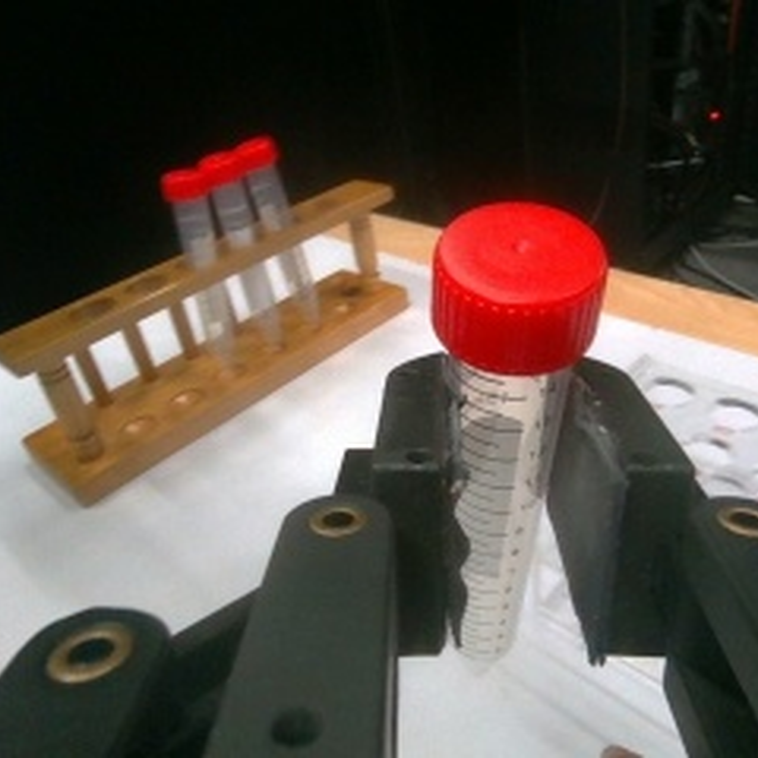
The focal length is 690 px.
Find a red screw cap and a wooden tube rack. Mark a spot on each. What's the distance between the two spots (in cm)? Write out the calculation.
Red screw cap: at (522, 260), depth ~ 6.7 cm
Wooden tube rack: at (112, 434), depth ~ 36.4 cm
Offset across the image ~ 18.5 cm
Depth offset = 36.4 - 6.7 = 29.7 cm
Straight-line distance = sqrt(offset across the image**2 + depth offset**2) = sqrt(18.5**2 + 29.7**2) = 35.0 cm
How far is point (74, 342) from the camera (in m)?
0.31
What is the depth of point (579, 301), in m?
0.07
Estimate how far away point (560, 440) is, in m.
0.09
